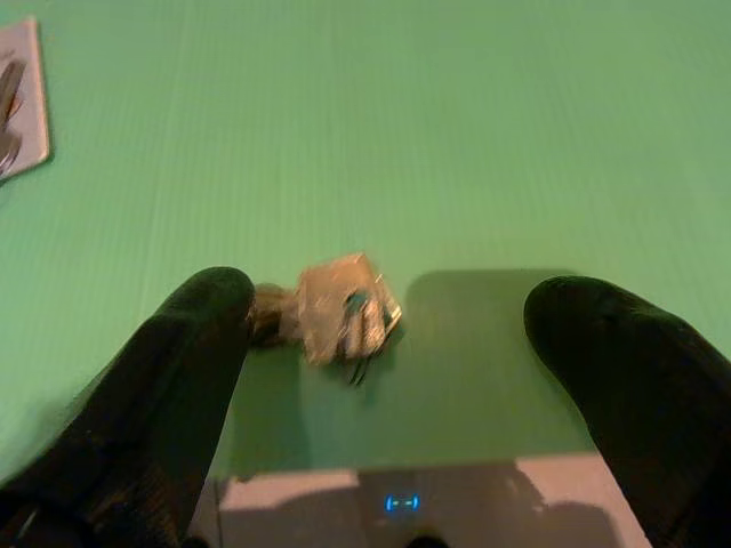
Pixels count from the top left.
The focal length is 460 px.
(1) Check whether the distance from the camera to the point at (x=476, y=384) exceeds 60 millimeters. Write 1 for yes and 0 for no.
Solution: 1
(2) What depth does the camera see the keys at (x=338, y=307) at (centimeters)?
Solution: 10.6 centimeters.
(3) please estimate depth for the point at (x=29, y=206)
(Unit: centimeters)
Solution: 13.7 centimeters.
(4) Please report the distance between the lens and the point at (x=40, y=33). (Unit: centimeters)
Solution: 17.3 centimeters.
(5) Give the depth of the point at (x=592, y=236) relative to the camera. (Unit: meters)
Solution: 0.115 meters.
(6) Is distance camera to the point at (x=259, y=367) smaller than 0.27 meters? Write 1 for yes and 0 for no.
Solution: 1
